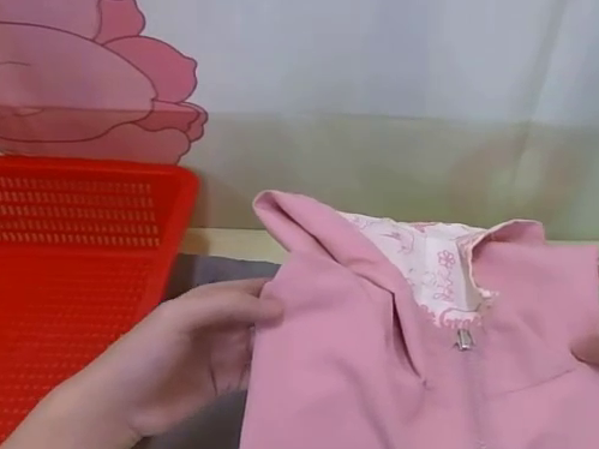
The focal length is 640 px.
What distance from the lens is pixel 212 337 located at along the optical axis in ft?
1.347

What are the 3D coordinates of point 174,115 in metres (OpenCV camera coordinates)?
(-0.108, -0.108, 0.599)

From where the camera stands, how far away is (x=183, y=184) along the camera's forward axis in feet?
1.958

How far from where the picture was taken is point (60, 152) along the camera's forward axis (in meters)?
0.642

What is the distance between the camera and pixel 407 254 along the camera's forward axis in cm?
45.2

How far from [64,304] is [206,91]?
24.7 centimetres

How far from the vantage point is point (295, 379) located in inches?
14.18

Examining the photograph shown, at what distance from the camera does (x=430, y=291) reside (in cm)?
43.8

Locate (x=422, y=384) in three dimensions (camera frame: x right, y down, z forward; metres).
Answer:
(0.073, 0.106, 0.373)

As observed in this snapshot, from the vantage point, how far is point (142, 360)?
1.169 feet

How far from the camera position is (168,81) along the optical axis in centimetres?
57.2

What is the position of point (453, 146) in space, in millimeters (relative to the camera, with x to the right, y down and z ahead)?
(149, -84, 606)

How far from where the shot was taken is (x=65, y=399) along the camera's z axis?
363mm
